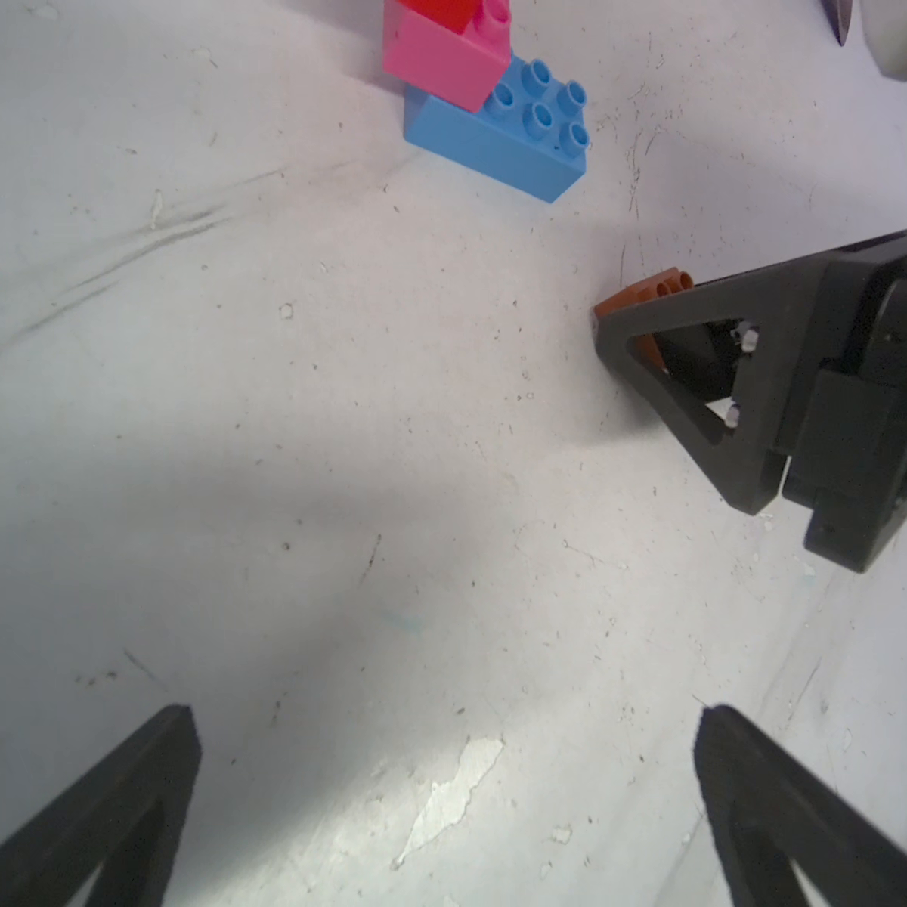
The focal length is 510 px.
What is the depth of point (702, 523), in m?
0.21
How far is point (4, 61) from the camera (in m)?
0.12
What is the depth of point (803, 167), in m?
0.32
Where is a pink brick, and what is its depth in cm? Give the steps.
Pixel: (453, 64)
Opposite edges: (384, 56), (511, 56)
Span in the image = 511 - 384 = 127 px
True span ≈ 3.5 cm
Depth = focal length × true span / span in the image = 510 × 3.5 / 127 = 14.1 cm
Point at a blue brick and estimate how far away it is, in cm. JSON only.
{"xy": [523, 143], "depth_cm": 16.9}
